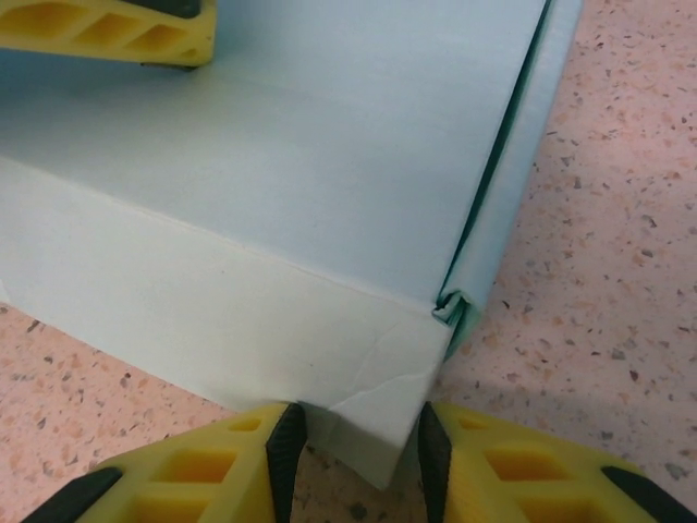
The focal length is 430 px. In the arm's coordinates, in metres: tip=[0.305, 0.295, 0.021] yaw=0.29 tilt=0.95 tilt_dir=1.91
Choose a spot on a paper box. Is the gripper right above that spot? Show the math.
Paper box: pixel (274, 222)
Where the gripper would land: (356, 424)
Error right in the picture ≈ -0.012 m
Error up in the picture ≈ 0.029 m
Picture right, in the arm's axes = (cos(yaw), sin(yaw)) = (cos(0.29), sin(0.29)) = (0.958, 0.286)
Picture up, in the arm's axes = (-sin(yaw), cos(yaw)) = (-0.286, 0.958)
Move = error right × picture right + error up × picture up = -0.012 × (0.958, 0.286) + 0.029 × (-0.286, 0.958) = (-0.020, 0.024) m
New position = tip + move = (0.305, 0.295) + (-0.020, 0.024) = (0.285, 0.319) m
Length of the move = √((-0.020)² + 0.024²) = 0.031 m
Lined up (within 0.02 m)? 0.031 ≥ 0.02, so no
